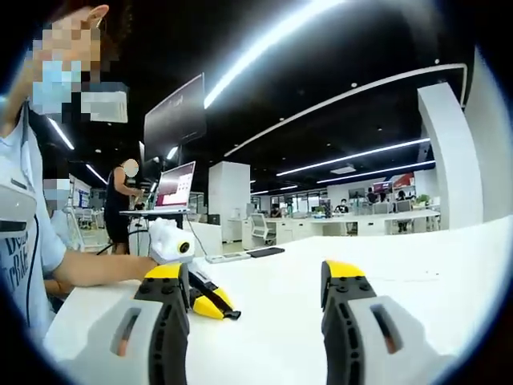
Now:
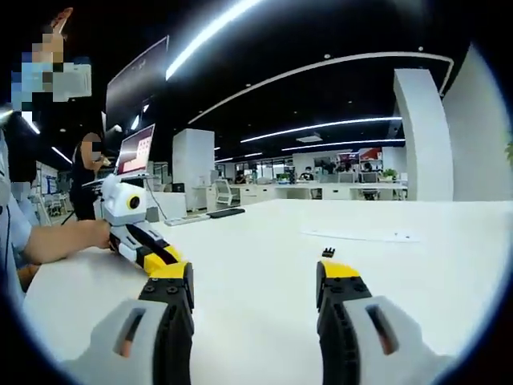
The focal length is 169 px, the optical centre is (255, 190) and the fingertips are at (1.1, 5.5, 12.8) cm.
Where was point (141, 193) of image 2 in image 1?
[191, 239]
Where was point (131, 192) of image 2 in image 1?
[181, 237]
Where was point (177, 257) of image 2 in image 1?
[226, 299]
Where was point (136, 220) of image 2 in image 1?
[184, 262]
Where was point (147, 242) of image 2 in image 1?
[196, 285]
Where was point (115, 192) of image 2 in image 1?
[165, 235]
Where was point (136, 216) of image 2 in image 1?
[185, 259]
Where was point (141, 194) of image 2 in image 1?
[191, 240]
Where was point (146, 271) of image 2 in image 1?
[195, 311]
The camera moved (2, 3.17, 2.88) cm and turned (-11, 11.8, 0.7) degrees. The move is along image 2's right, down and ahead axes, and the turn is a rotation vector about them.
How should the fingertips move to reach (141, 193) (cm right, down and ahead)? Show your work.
Same point in image 1: (191, 239)
Lens distortion: too large to triangulate
Depth ≈ 23.1 cm
Right of the camera ≈ -18.7 cm
Down from the camera ≈ 0.6 cm
From the fingertips = (right, down, depth) − fingertips = (-18.7, 0.6, 23.1) − (1.1, 5.5, 12.8) = (-19.8, -4.9, 10.3) cm
Between the fingers? no
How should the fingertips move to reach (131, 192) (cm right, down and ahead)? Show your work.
Same point in image 1: (181, 237)
Lens distortion: too large to triangulate
Depth ≈ 21.5 cm
Right of the camera ≈ -19.6 cm
Down from the camera ≈ 0.3 cm
From the fingertips = (right, down, depth) − fingertips = (-19.6, 0.3, 21.5) − (1.1, 5.5, 12.8) = (-20.7, -5.2, 8.7) cm
Between the fingers? no
